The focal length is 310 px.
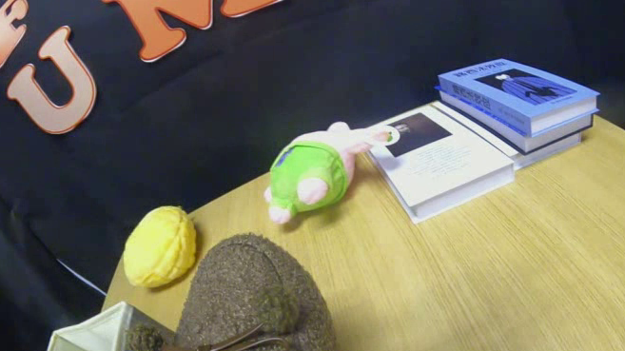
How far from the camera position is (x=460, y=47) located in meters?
0.671

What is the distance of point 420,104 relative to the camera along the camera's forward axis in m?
0.752

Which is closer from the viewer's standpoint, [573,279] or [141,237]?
[573,279]

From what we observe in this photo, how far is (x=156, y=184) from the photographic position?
0.771 m

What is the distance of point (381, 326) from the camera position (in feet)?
0.927

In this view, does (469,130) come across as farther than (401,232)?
Yes

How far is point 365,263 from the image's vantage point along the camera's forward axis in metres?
0.372

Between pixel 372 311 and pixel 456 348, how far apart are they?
107mm

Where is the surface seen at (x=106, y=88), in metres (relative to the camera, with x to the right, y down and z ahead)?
(-0.500, -0.273, 0.620)

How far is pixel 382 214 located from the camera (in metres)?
0.437

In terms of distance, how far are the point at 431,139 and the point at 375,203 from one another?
0.160m

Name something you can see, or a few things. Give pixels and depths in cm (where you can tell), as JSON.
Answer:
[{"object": "white book", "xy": [448, 163], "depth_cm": 42.0}, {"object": "fuzzy brown shoe", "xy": [244, 326]}, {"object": "table", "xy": [566, 278], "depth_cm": 22.6}, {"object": "blue book", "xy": [517, 96], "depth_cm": 37.9}]

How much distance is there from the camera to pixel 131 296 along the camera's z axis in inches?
21.16

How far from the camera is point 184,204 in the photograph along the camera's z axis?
2.669ft

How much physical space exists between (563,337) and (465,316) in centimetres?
10.9

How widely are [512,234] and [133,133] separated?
807 mm

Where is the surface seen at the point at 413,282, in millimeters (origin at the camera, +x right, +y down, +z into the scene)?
(113, 135, 315)

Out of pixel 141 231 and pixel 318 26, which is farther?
pixel 318 26
